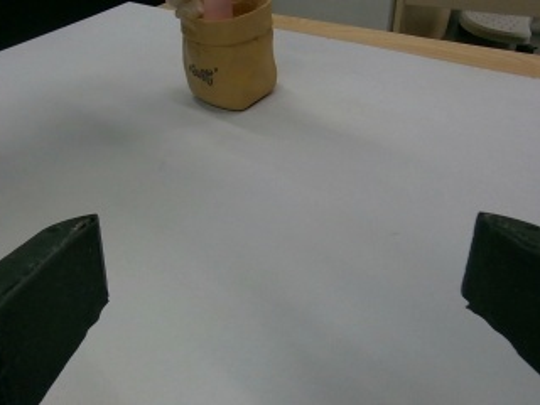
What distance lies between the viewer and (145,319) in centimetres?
18.1

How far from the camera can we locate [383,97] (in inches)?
12.46

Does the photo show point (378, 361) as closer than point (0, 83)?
Yes

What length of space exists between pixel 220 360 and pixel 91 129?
25.0cm

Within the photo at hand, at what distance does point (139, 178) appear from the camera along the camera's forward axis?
0.868ft

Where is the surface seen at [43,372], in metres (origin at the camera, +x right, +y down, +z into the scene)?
(-0.041, 0.031, 0.064)

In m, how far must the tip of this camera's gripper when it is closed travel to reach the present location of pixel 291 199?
0.12

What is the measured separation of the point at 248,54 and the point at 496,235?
0.25 m

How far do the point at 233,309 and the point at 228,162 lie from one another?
120 millimetres

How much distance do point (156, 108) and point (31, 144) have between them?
0.375 ft

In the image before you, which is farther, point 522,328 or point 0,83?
point 0,83

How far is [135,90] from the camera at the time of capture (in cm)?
37.1

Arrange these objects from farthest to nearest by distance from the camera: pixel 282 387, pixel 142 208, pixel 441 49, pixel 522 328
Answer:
pixel 441 49, pixel 142 208, pixel 282 387, pixel 522 328

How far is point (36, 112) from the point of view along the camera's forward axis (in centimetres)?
35.8

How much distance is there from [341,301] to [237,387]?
6.3 centimetres

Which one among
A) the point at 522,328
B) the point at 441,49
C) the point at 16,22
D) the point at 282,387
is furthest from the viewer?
the point at 16,22

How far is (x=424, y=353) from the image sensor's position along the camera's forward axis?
0.527ft

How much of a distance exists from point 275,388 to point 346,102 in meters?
0.24

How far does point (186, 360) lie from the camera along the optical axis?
0.542 feet

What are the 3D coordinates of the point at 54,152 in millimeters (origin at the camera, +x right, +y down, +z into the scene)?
(-182, -42, 300)

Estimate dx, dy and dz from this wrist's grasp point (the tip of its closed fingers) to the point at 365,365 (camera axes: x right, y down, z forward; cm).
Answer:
(3.8, 6.3, 4.6)

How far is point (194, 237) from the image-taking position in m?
0.22

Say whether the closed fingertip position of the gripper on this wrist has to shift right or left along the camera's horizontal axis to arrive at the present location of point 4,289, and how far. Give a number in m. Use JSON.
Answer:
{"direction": "left", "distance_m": 0.045}

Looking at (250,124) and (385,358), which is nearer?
(385,358)

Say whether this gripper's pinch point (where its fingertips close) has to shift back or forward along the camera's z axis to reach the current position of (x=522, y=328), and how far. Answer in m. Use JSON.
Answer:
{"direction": "back", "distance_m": 0.034}

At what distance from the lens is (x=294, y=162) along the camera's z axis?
0.26 meters

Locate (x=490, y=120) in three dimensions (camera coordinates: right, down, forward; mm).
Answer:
(162, -60, 277)
